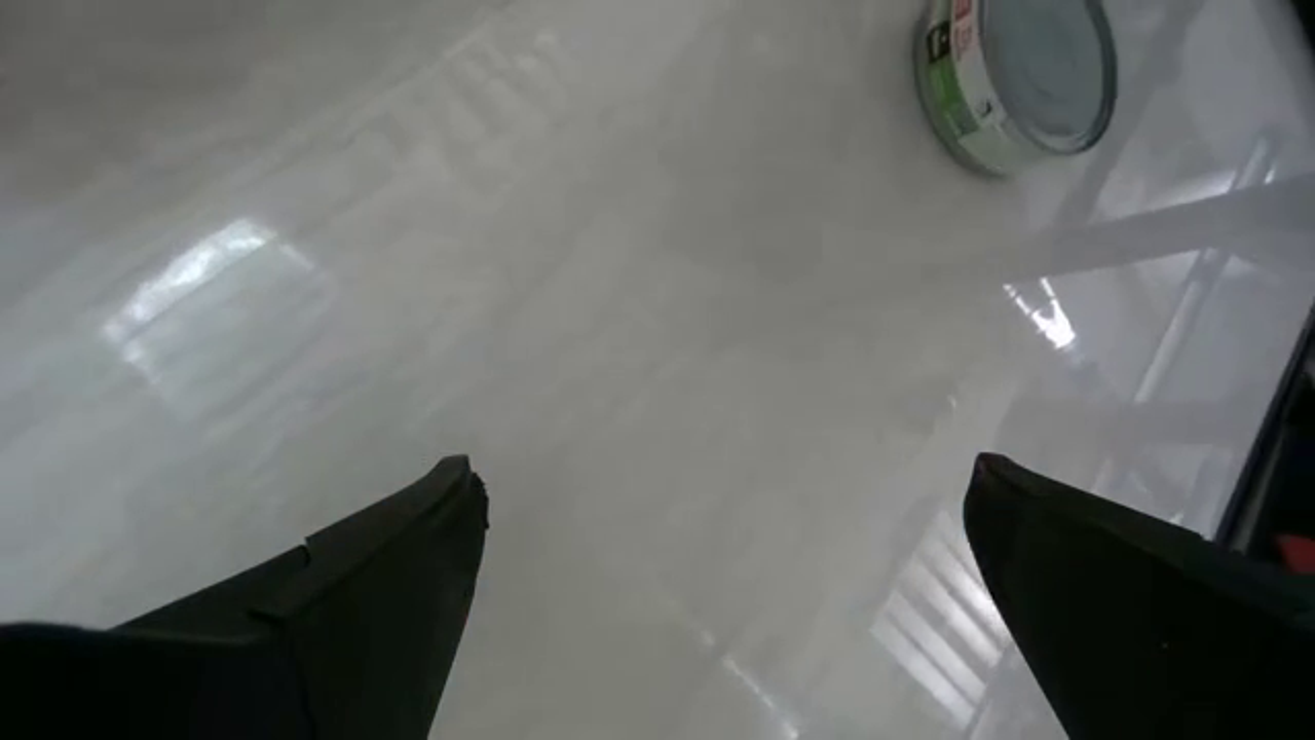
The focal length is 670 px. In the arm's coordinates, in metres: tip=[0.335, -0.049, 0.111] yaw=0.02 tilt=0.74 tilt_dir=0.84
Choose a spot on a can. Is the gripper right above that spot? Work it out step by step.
Can: at (1016, 60)
Spot straight below the gripper: (526, 490)
Gap right in the picture ≈ 0.169 m
Gap up in the picture ≈ 0.162 m
Picture right, in the arm's axes = (cos(yaw), sin(yaw)) = (cos(0.02), sin(0.02)) = (1.000, 0.020)
Picture up, in the arm's axes = (-sin(yaw), cos(yaw)) = (-0.020, 1.000)
Move = gap right × picture right + gap up × picture up = 0.169 × (1.000, 0.020) + 0.162 × (-0.020, 1.000) = (0.166, 0.165) m
Target = tip + move = (0.335, -0.049) + (0.166, 0.165) = (0.501, 0.116) m
Length of the move = √(0.166² + 0.165²) = 0.234 m
Lined up (within 0.02 m)? 0.234 ≥ 0.02, so no
